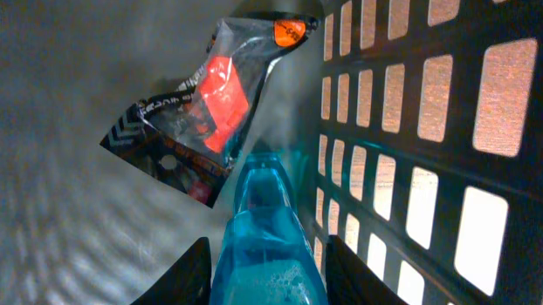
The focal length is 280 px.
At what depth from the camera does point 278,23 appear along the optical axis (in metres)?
0.158

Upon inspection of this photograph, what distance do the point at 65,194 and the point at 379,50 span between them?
0.224 metres

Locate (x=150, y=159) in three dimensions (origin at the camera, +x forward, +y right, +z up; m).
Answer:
(0.184, -0.079, -0.004)

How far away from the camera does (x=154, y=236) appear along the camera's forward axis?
0.710ft

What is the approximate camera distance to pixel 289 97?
198 mm

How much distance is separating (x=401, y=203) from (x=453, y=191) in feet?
0.090

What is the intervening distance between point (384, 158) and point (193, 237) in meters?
0.158

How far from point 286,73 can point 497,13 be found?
134 mm

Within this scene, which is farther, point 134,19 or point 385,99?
point 134,19

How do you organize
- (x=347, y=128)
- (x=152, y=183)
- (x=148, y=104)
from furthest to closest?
(x=152, y=183), (x=148, y=104), (x=347, y=128)

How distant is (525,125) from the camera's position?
2.57 inches

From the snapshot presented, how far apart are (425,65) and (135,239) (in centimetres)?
21.9

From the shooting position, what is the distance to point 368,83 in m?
0.132

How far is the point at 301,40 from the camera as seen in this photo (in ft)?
0.554

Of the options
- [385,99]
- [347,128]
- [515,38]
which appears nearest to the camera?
[515,38]

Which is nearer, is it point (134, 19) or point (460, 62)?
point (460, 62)

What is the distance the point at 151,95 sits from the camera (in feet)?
0.626

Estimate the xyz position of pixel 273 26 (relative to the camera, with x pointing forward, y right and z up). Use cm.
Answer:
(15.8, 0.1, 7.1)

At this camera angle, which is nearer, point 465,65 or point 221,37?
point 465,65

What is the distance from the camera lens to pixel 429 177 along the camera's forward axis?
3.79 inches

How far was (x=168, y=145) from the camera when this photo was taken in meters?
0.186

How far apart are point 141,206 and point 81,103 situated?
0.270 feet

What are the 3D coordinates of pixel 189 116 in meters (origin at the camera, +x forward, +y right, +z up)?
(0.177, -0.051, 0.023)
